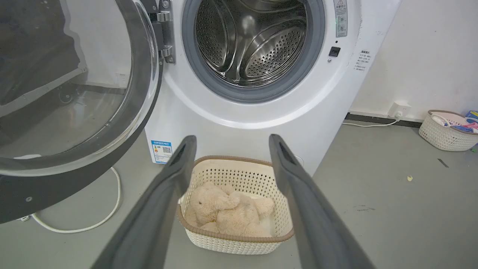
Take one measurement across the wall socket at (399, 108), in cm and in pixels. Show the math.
Real size ≈ 12.6 cm
Edge pixels: (392, 117), (406, 101)
Size in pixels = √((406 - 392)² + (117 - 101)²) = 21 px
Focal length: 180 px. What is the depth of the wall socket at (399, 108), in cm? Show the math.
Depth = focal length × real size / size in pixels = 180 × 12.6 / 21 = 108.0 cm
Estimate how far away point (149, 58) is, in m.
0.306
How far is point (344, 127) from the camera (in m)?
1.077
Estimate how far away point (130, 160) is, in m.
0.723
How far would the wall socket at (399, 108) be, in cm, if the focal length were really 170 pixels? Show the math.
Depth = focal length × real size / size in pixels = 170 × 12.6 / 21 = 102.0 cm
